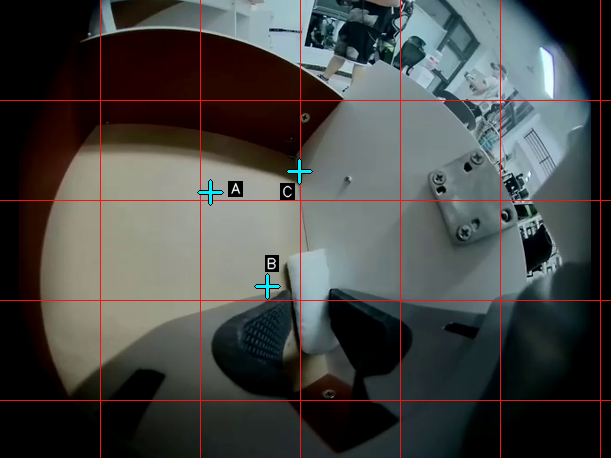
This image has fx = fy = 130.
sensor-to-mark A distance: 11.0 centimeters
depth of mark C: 17.2 centimeters
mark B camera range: 11.6 centimeters
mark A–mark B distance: 10.3 centimeters
